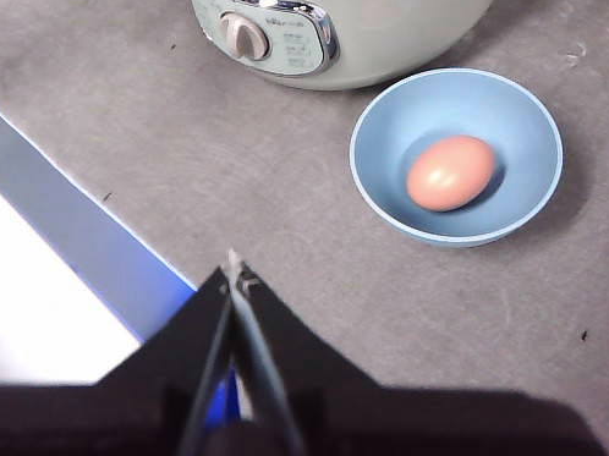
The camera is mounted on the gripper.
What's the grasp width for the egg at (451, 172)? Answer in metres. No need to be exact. 0.06 metres
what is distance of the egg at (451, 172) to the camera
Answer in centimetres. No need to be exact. 35 centimetres
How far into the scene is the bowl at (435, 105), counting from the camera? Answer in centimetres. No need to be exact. 38 centimetres
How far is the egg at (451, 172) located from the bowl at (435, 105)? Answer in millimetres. 52 millimetres
